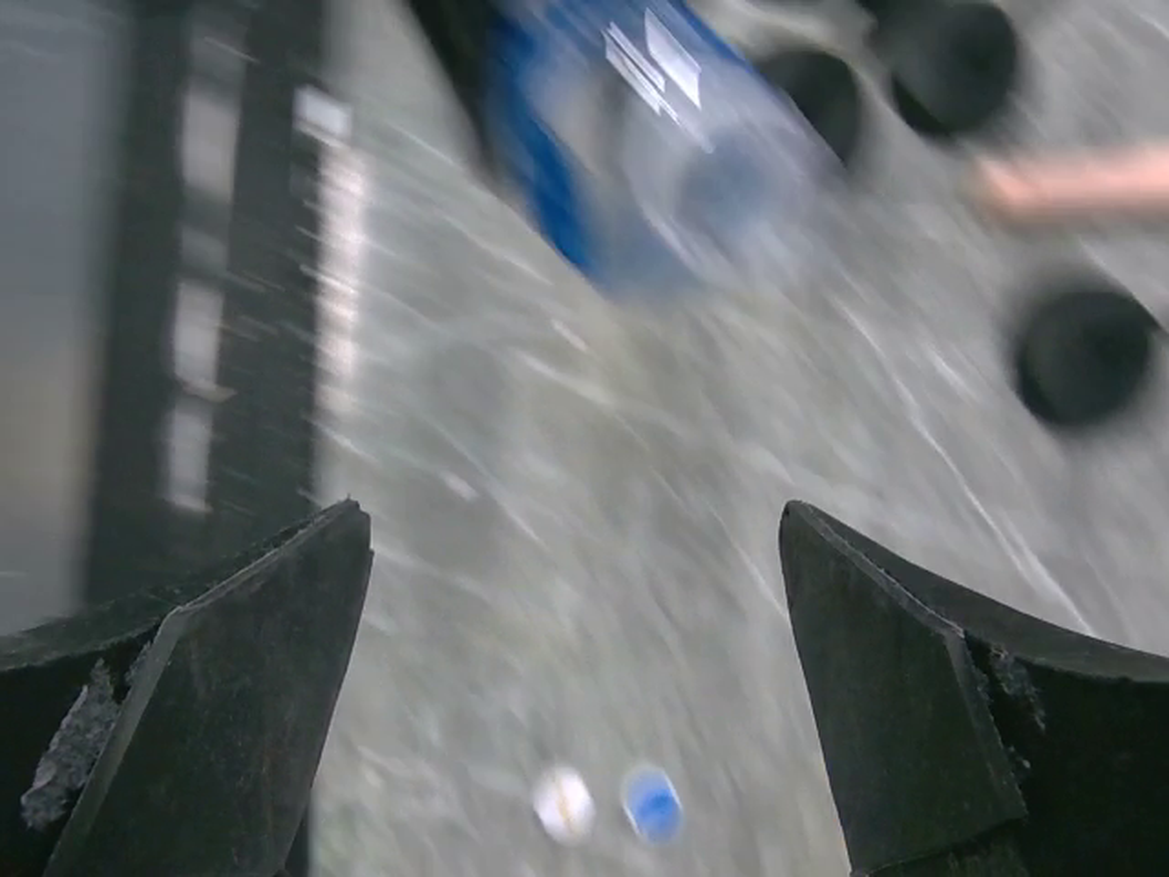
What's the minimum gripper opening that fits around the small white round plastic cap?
About 0.029 m
